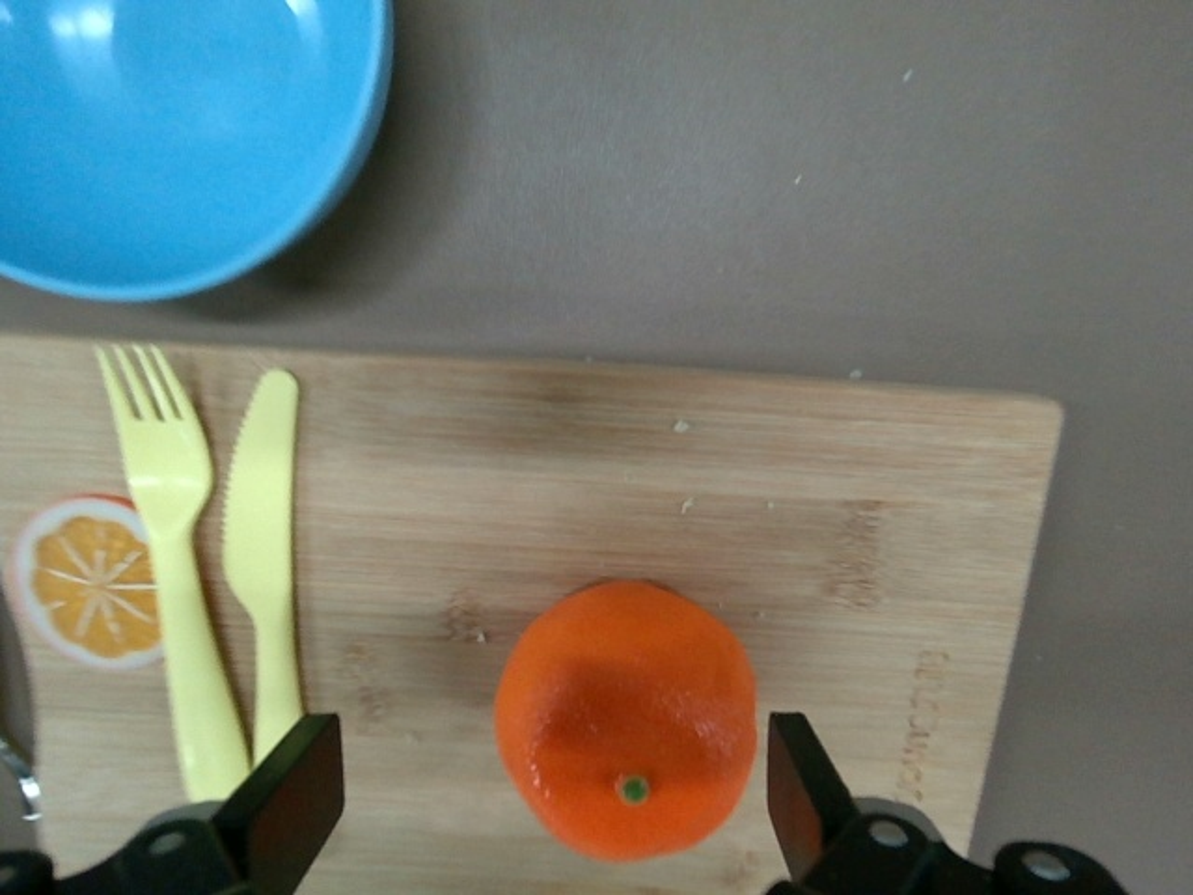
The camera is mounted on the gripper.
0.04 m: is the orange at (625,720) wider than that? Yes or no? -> yes
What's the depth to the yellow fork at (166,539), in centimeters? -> 21.9 cm
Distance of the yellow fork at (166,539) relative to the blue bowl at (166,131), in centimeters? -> 11.8 cm
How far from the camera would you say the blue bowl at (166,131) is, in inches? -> 7.7 in
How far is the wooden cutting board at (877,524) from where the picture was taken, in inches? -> 8.8 in
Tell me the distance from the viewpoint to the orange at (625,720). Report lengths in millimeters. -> 180 mm
